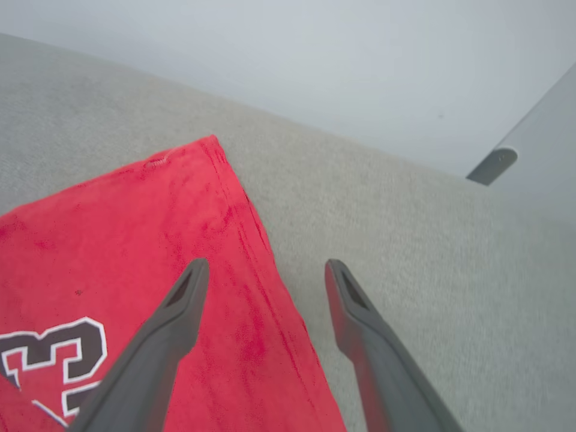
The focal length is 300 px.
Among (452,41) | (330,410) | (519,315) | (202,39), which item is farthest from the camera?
(202,39)

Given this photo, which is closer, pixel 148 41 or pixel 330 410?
pixel 330 410

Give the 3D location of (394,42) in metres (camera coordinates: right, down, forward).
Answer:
(0.141, -0.231, 0.403)

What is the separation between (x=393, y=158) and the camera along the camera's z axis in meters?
0.358

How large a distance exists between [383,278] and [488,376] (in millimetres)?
111

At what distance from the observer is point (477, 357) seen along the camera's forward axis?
0.254m

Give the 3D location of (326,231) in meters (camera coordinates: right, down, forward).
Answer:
(0.035, 0.015, 0.285)

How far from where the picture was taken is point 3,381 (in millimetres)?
190

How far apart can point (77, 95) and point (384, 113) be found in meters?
0.445

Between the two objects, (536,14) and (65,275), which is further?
(536,14)

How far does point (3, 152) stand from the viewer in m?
0.279

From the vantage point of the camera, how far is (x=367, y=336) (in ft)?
0.255

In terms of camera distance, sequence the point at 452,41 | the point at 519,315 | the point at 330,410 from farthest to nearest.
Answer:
the point at 452,41, the point at 519,315, the point at 330,410

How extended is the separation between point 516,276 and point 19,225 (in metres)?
0.470

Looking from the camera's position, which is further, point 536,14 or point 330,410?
point 536,14

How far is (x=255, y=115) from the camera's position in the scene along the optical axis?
36.3cm

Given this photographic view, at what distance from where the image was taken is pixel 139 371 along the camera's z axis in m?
0.061

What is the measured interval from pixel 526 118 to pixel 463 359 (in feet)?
1.341

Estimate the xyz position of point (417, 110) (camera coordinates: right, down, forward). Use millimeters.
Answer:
(201, -163, 476)

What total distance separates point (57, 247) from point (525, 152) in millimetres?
679

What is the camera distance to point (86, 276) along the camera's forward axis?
0.756 feet

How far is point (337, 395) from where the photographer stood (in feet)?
0.725

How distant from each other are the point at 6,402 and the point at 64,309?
2.80 inches
